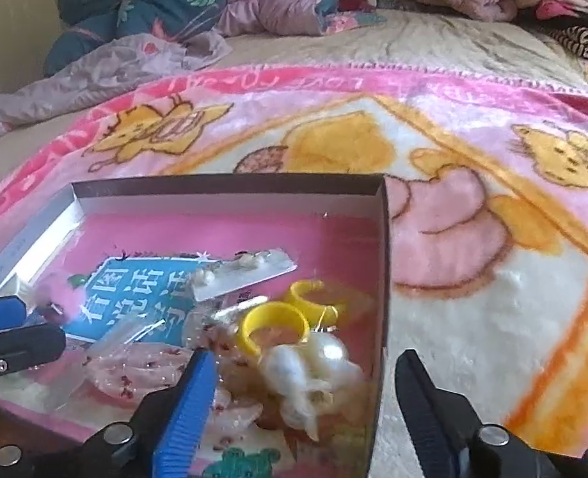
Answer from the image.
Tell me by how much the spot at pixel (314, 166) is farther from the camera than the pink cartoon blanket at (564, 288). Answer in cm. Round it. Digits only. 16
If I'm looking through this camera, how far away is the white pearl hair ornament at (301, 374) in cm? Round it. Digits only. 17
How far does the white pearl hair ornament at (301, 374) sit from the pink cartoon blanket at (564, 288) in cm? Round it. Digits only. 19
